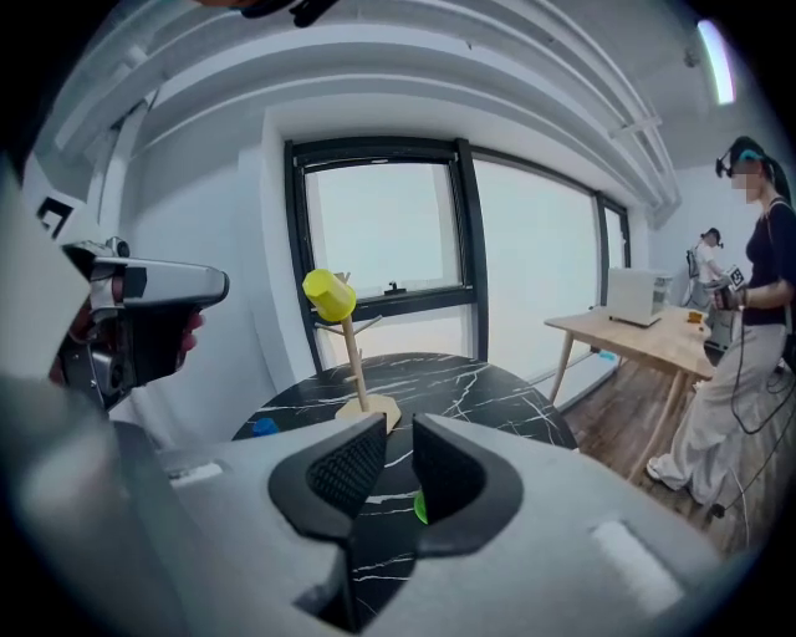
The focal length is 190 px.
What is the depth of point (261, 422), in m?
0.306
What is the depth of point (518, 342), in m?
1.232
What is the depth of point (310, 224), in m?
0.829
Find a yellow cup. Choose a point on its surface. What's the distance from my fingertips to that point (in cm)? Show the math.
Where the fingertips would meet: at (388, 407), depth ≈ 10.7 cm
Yellow cup: at (330, 295), depth ≈ 26.2 cm
Ahead = object depth - fingertip depth = 26.2 - 10.7 = 15.5 cm
Right of the fingertips ≈ -9.5 cm
Down from the fingertips ≈ -8.7 cm
Total distance = √(ahead² + right² + down²) = √(15.5² + (-9.5)² + (-8.7)²) = 20.2 cm
